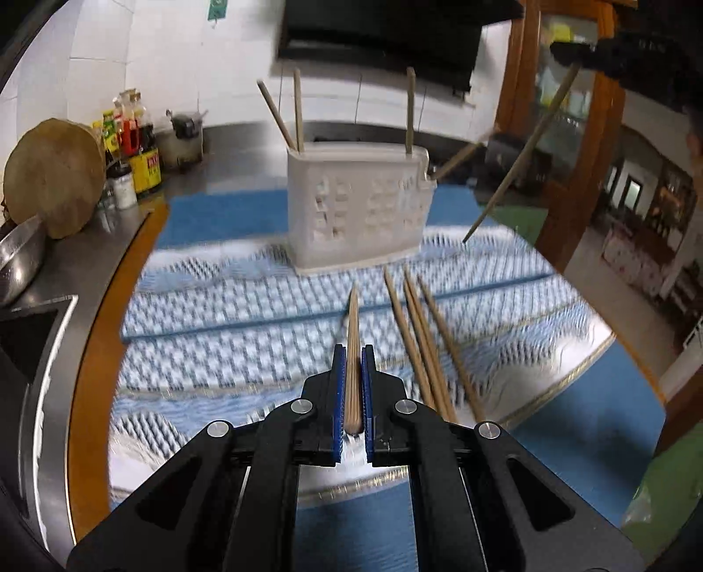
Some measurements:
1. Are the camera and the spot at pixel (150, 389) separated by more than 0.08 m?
yep
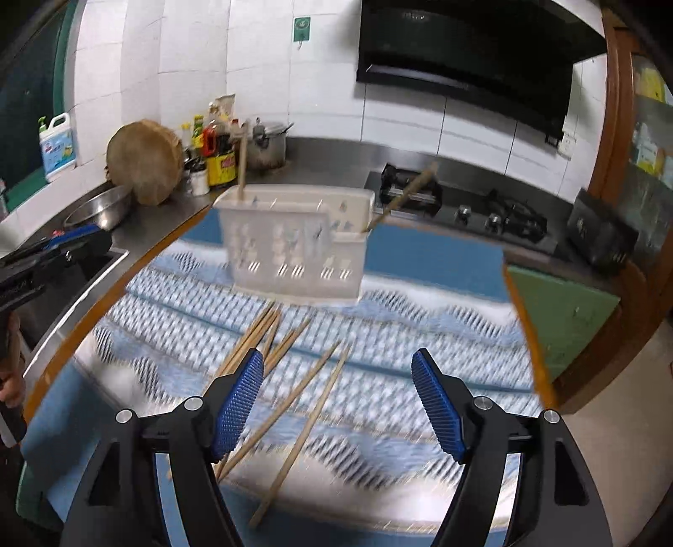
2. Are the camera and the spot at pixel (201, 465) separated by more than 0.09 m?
nope
